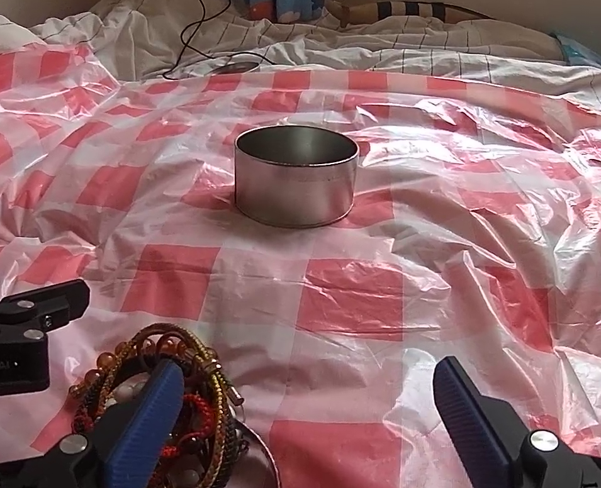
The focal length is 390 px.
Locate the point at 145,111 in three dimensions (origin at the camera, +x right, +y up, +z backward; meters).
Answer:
(-0.224, 0.194, -0.507)

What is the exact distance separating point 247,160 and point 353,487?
22.4 cm

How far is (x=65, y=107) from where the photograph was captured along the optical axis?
470 millimetres

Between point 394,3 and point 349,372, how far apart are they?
103.8 cm

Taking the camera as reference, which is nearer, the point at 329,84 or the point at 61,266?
the point at 61,266

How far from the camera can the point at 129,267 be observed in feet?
0.812

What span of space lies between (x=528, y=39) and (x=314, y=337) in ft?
3.264

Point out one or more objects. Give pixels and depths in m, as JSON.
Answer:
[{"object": "round metal tin", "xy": [296, 184], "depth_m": 0.271}, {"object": "red-and-white checked plastic sheet", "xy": [370, 297], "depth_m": 0.216}]

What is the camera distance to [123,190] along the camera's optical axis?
0.320 meters

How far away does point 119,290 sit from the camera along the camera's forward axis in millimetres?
235

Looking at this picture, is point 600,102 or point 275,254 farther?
point 600,102

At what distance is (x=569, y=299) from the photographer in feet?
0.685

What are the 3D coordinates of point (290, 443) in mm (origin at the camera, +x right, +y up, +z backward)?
(-5, -84, -148)

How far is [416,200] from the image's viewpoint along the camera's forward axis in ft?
0.970

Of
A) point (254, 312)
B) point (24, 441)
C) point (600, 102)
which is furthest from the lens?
point (600, 102)

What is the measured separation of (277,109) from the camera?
0.460 m

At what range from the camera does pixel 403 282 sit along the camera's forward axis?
223 millimetres

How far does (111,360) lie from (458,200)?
25.6 centimetres
